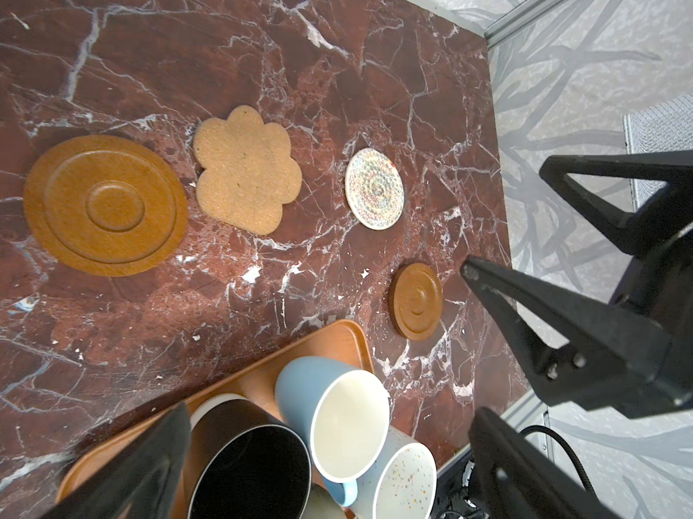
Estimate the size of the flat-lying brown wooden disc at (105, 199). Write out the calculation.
Physical span ≈ 10.7 cm
Edges: (105, 136), (105, 275)
Span in pixels = 275 - 136 = 139 px
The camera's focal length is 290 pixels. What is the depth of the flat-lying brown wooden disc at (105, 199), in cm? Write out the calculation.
Depth = focal length * physical span / span in pixels = 290 * 10.7 / 139 = 22.3 cm
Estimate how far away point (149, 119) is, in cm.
26.8
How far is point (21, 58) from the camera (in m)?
0.224
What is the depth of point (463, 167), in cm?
53.9
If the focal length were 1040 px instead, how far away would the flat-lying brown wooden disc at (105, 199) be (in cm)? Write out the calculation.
Depth = focal length * physical span / span in pixels = 1040 * 10.7 / 139 = 80.1 cm
